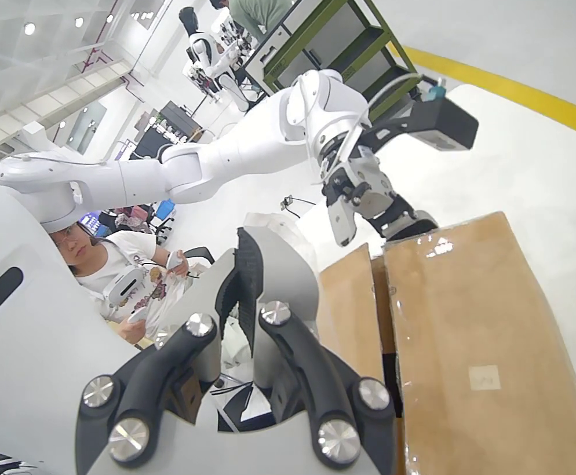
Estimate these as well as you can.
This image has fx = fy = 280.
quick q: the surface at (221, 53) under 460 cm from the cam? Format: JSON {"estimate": true}
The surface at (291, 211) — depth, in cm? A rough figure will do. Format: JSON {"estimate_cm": 216}
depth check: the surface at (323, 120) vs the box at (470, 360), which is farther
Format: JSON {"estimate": "surface at (323, 120)"}
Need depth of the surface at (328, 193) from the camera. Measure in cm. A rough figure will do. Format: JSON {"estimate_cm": 31}
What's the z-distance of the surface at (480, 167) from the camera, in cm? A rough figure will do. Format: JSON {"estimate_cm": 55}
